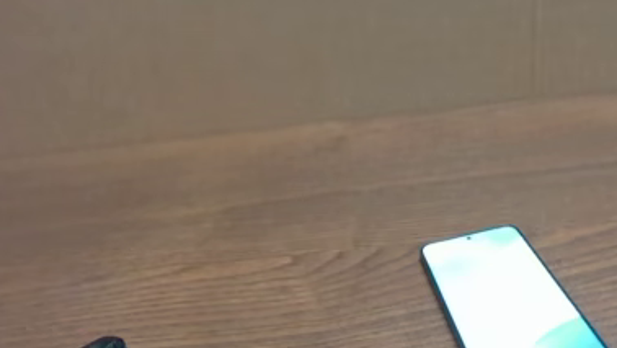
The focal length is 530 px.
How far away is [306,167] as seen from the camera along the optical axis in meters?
0.54

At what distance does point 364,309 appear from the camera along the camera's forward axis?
0.35m

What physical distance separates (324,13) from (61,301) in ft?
1.20

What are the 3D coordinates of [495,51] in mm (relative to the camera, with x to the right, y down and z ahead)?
(209, -137, 570)

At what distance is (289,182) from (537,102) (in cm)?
29.9

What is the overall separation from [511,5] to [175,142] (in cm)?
41.5

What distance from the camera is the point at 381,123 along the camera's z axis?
602 mm

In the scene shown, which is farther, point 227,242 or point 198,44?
point 198,44

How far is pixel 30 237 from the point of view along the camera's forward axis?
0.52m

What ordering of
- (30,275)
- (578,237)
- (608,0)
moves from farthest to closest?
(608,0), (30,275), (578,237)

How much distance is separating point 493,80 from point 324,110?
199 millimetres

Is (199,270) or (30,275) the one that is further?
(30,275)

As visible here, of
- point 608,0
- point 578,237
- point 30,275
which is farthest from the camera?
point 608,0

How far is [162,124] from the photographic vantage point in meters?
0.66

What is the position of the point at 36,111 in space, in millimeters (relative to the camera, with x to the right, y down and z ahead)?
(-312, -72, 674)

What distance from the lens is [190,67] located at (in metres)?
0.62

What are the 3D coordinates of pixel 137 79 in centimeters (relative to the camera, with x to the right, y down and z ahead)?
(-18.9, -10.7, 63.9)

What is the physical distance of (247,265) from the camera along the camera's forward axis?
41.5 cm

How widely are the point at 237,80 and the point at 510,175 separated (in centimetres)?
32.8

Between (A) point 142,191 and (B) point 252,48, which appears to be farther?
(B) point 252,48

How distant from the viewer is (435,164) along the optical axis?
1.625 ft

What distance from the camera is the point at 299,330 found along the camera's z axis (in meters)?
0.34

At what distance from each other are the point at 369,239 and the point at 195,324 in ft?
0.46
